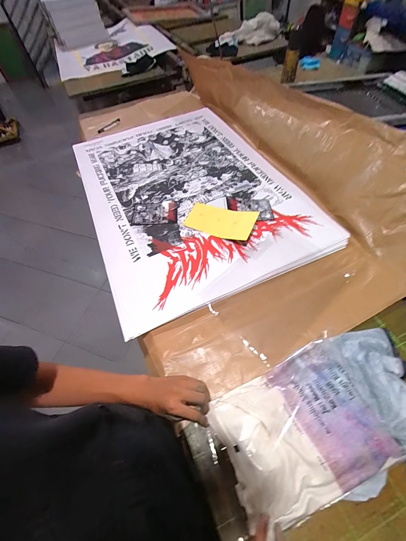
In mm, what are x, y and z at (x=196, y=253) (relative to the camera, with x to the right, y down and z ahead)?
(-19, -49, 701)

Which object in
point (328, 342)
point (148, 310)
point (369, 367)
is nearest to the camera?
point (369, 367)

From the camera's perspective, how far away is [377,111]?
3.927 ft

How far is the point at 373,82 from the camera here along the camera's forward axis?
1.168m

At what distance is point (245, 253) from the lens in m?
0.686

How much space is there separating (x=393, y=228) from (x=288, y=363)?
1.521 ft

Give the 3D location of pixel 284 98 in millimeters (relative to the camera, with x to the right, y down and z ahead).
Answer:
(292, -620, 887)

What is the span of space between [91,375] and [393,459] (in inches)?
21.08

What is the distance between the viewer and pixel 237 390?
494 millimetres

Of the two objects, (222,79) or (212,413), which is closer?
(212,413)

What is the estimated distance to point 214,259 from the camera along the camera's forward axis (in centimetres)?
68.9

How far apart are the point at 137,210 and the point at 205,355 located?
0.505m

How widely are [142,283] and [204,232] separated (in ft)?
0.776

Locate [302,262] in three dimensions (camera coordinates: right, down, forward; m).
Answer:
(0.270, -0.023, 0.669)

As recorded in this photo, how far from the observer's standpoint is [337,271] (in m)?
0.656

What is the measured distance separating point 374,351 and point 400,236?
0.317 meters

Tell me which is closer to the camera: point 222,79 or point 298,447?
point 298,447

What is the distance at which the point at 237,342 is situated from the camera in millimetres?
567

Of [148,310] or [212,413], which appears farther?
[148,310]

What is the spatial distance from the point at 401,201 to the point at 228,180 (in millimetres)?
495

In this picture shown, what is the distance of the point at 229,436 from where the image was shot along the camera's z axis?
0.432 meters

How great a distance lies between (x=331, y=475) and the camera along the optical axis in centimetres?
40.1

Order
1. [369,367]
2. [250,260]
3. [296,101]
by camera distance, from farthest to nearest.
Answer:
1. [296,101]
2. [250,260]
3. [369,367]
